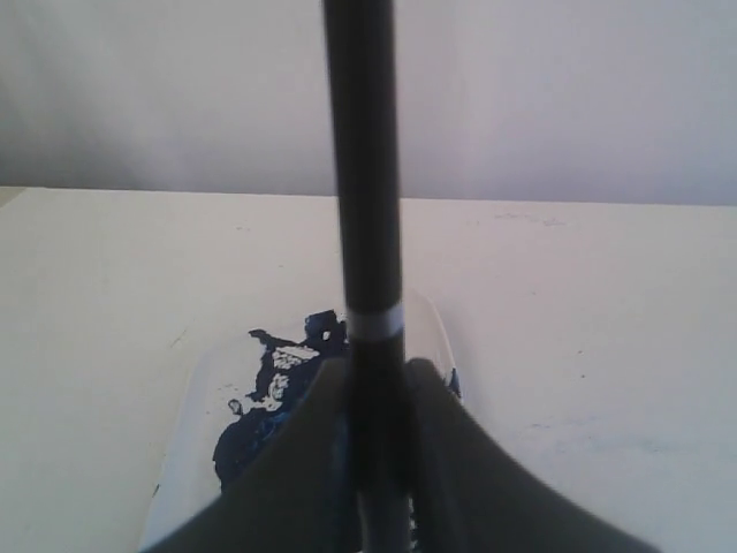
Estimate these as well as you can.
<question>In this image, is the spot at pixel [648, 363] over 50cm away from the camera? Yes or no?</question>
<answer>No.</answer>
<question>How far from the camera would you say the spot at pixel [23, 343] is? Answer in a sentence.</question>
<answer>I'd say 68.3cm.</answer>
<question>Assess if the spot at pixel [113, 129] is at a larger distance from the camera than the spot at pixel [580, 376]. Yes or no?</question>
<answer>Yes.</answer>
<question>Can you tell how far the spot at pixel [628, 37] is from the camera? Tell me briefly.</question>
<answer>51.9cm from the camera.</answer>
